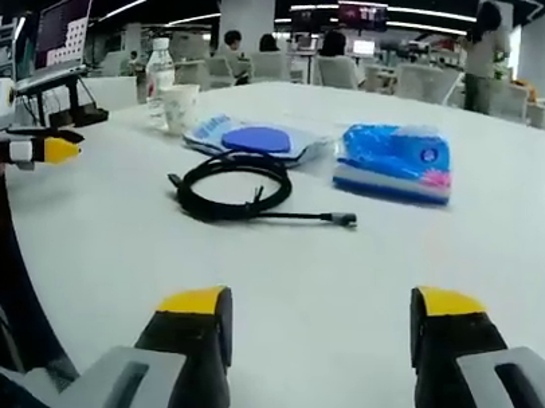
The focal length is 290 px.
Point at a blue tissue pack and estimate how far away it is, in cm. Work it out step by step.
Pixel: (389, 160)
Edges: (342, 151), (450, 168)
Size in the image = sqrt((450 - 342)^2 + (168 - 151)^2) = 109 px
Physical size ≈ 12.6 cm
Depth = focal length * physical size / size in the image = 290 * 12.6 / 109 = 33.5 cm
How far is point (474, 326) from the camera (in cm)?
6.8
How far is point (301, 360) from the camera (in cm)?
12.6
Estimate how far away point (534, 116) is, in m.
2.371
